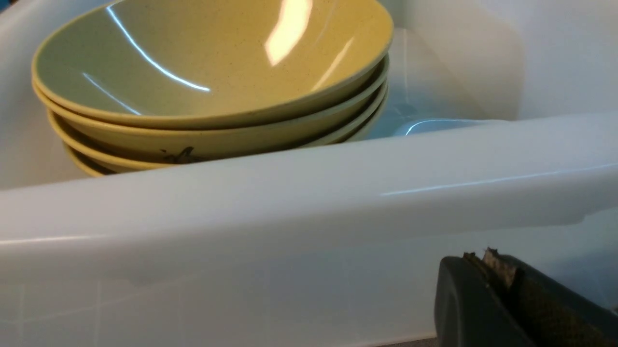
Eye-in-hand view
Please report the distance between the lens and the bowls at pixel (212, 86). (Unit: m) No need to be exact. Approximately 0.38 m
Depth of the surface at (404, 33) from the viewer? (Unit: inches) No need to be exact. Approximately 23 in
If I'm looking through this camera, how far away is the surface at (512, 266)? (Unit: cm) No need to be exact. Approximately 10 cm
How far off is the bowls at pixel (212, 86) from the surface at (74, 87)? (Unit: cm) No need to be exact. Approximately 12 cm
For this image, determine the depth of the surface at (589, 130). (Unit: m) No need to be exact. Approximately 0.14 m
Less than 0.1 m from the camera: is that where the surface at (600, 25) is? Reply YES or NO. NO
